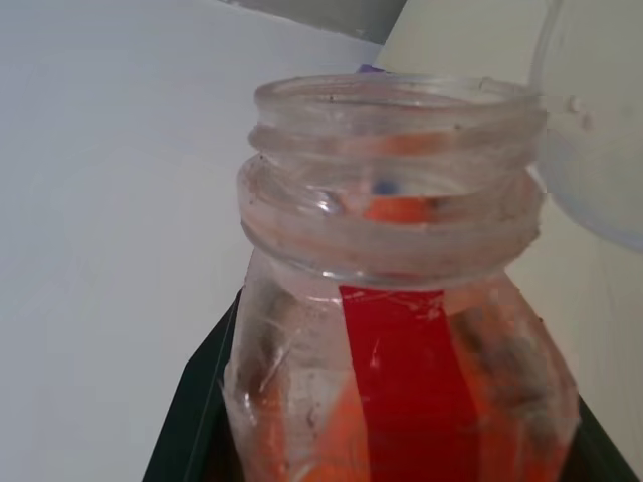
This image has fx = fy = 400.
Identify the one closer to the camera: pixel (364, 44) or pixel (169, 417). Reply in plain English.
Of pixel (364, 44) and pixel (169, 417), the shallower in depth is pixel (169, 417).
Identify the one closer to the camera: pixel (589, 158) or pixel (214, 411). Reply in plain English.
Of pixel (589, 158) and pixel (214, 411), the shallower in depth is pixel (214, 411).
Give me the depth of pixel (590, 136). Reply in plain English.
Pixel (590, 136) sits 10.7 in from the camera.
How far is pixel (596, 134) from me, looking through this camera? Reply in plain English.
Relative to the camera, pixel (596, 134) sits at a depth of 10.5 in.
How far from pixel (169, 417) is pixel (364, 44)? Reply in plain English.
The distance from pixel (364, 44) to pixel (169, 417) is 34.5 in.
